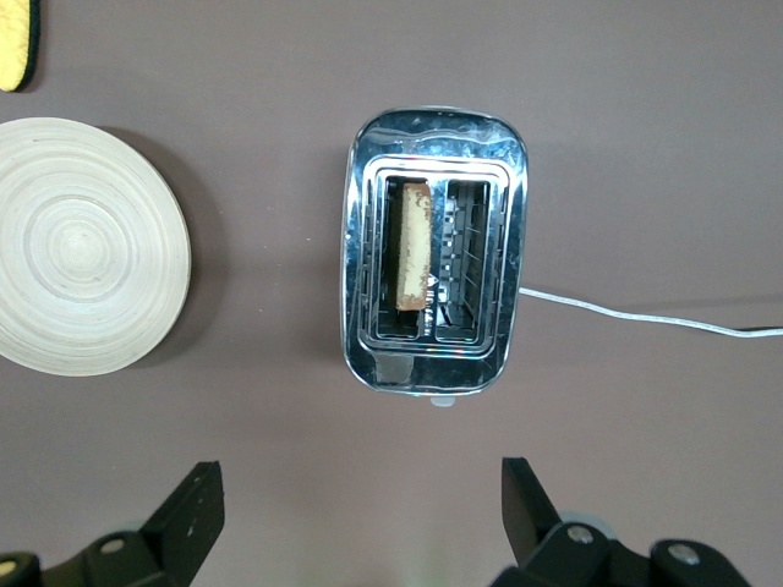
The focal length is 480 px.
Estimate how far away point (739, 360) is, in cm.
60.2
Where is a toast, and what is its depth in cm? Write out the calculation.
Location: (412, 245)
Edge pixels: (411, 309), (418, 183)
Apparent span = sqrt((418 - 411)**2 + (309 - 183)**2) = 126 px
True span ~ 10.1 cm
Depth = focal length * true span / apparent span = 480 * 10.1 / 126 = 38.5 cm
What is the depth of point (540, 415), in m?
0.621
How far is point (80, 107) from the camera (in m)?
0.556
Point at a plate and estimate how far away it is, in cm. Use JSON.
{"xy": [87, 245], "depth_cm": 57.5}
